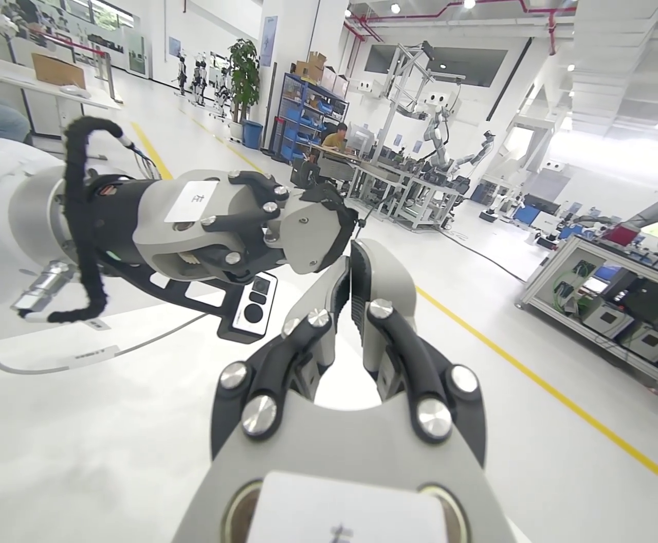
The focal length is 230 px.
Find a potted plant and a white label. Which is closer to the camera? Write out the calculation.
Potted plant: at (243, 59), depth ≈ 445.1 cm
White label: at (298, 508), depth ≈ 4.4 cm
Compare the depths: 4.4 < 445.1
Closer: white label
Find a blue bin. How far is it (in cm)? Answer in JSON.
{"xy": [252, 129], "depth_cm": 478.2}
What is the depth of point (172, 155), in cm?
309.2
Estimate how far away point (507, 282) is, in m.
3.225
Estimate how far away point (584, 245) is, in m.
2.251
